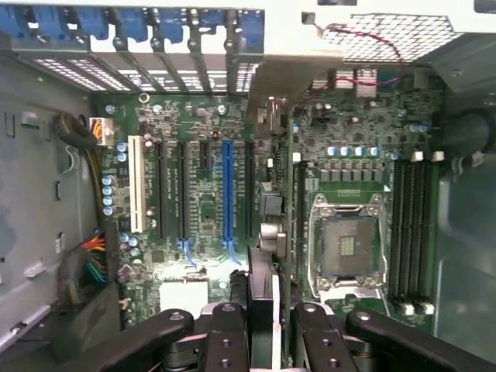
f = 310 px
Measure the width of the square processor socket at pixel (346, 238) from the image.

Probably around 5.1 cm.

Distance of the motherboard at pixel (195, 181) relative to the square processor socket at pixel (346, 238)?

Close to 15.4 cm.

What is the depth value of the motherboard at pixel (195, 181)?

I'd say 28.2 cm.

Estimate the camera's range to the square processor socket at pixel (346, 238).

29.4 cm, roughly.

